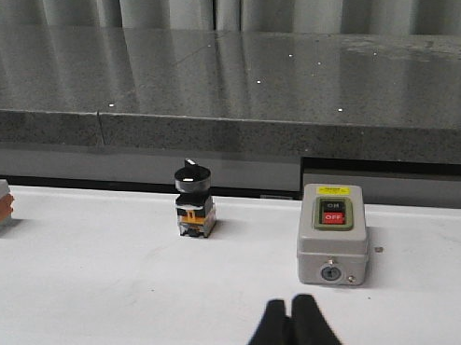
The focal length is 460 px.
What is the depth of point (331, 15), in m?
1.02
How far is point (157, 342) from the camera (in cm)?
33.8
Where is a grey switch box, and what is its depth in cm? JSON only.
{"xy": [331, 234], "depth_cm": 37.5}
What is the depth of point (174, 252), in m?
0.44
